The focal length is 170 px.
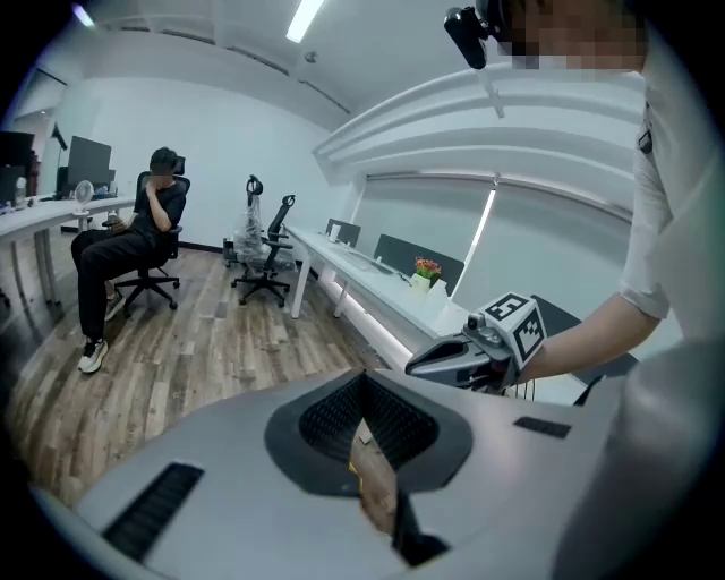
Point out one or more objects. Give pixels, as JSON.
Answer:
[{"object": "seated person", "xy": [142, 245]}]

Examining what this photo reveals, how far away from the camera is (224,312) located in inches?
48.08

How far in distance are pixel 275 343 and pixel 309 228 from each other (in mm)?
2218

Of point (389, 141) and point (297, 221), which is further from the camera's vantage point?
point (297, 221)

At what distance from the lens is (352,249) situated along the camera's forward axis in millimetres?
1698

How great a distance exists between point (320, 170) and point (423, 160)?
1914 mm

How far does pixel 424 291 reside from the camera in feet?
3.257

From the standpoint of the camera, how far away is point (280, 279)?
225.3cm

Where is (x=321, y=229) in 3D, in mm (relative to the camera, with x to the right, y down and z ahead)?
(-749, -1016, 2961)

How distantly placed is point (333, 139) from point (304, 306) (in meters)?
2.160

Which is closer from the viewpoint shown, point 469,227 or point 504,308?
point 504,308

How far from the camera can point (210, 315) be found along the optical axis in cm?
110.0

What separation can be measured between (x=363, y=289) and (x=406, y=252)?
65.3cm

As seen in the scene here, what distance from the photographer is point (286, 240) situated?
8.553 feet

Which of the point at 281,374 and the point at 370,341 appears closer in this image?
the point at 281,374

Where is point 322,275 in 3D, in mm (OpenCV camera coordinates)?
(-650, -157, 2706)

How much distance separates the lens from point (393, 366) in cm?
137.5

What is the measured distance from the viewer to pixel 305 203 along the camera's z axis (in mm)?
2644
